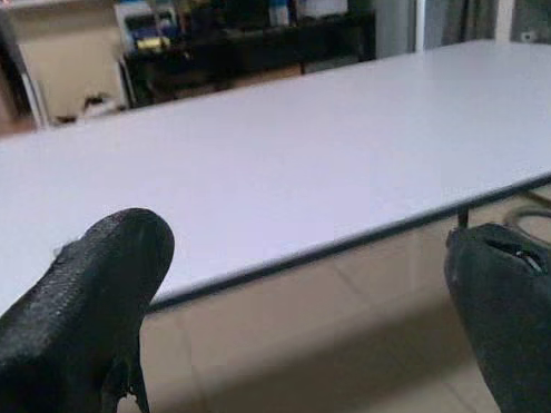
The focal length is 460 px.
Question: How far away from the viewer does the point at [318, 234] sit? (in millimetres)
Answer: 389

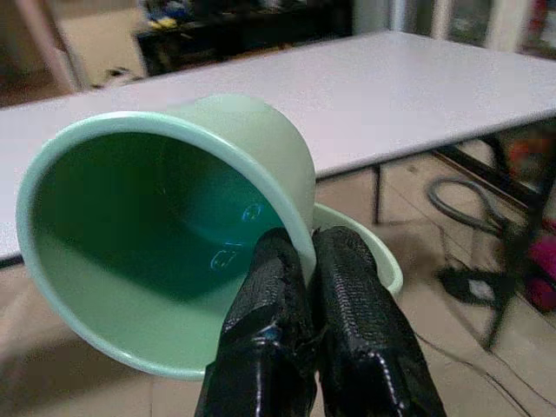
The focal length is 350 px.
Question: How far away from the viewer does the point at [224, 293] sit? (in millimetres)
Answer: 136

